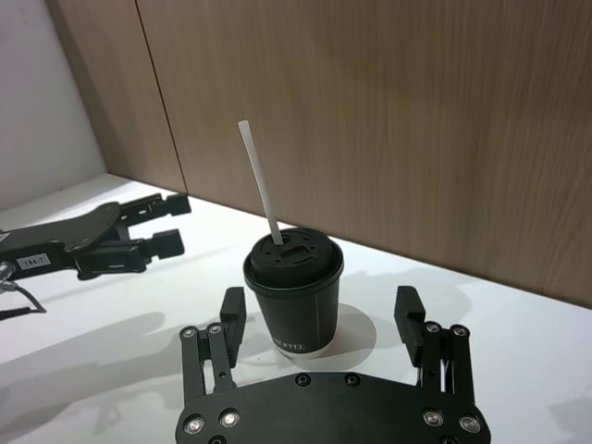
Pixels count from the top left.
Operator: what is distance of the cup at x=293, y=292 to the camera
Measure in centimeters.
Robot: around 29.1 centimeters
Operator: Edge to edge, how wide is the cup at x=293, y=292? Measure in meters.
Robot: around 0.079 meters
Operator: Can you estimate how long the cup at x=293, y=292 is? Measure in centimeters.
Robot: around 11.5 centimeters
